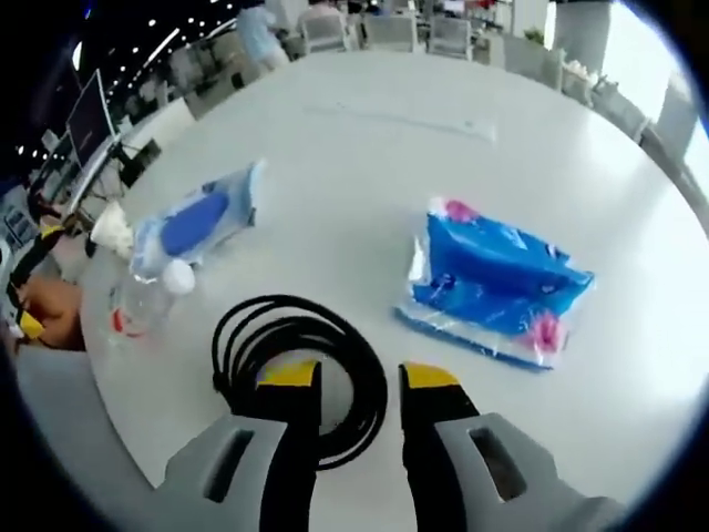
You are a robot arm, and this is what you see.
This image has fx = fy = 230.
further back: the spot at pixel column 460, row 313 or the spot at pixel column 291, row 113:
spot at pixel column 291, row 113
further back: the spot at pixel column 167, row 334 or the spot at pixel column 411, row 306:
spot at pixel column 167, row 334
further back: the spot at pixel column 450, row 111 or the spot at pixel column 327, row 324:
spot at pixel column 450, row 111
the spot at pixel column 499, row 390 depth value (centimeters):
11.9
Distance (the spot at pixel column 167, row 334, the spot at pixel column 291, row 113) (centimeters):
38.0
